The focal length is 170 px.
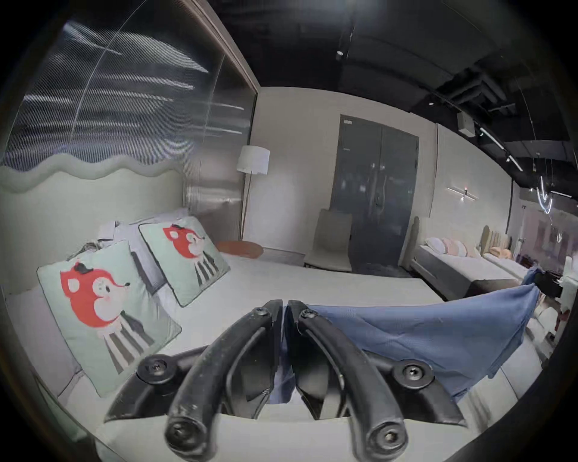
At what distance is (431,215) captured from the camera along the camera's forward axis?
2.389 meters

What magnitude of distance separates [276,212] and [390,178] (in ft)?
6.324

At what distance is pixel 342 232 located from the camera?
1763mm

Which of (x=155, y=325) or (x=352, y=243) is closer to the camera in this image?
(x=155, y=325)

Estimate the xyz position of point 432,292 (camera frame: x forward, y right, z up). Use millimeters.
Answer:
(893, 1021, -442)

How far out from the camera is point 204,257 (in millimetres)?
803

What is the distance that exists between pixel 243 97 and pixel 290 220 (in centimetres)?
201.6

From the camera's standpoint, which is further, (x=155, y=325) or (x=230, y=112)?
(x=230, y=112)

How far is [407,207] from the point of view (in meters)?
2.447

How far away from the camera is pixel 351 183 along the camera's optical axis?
8.106ft

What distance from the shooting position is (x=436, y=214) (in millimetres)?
2371

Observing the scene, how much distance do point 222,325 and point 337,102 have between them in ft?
10.079

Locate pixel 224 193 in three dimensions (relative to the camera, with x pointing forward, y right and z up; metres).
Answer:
(2.018, -0.816, 0.462)

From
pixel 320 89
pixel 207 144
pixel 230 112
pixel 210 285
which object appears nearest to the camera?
pixel 210 285

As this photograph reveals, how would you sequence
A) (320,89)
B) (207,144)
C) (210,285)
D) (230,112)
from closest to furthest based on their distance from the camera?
(210,285) → (207,144) → (230,112) → (320,89)

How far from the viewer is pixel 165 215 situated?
0.897 m

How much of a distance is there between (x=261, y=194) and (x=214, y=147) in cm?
111.8

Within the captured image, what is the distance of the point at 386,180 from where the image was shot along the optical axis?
7.863 feet

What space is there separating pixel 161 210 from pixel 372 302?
4.618 feet

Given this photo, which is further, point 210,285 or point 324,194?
point 324,194

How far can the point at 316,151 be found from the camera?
7.884 ft

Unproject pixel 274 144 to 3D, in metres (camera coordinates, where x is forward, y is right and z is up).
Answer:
(2.427, -0.233, 1.327)

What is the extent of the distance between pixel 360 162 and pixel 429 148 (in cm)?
147.0
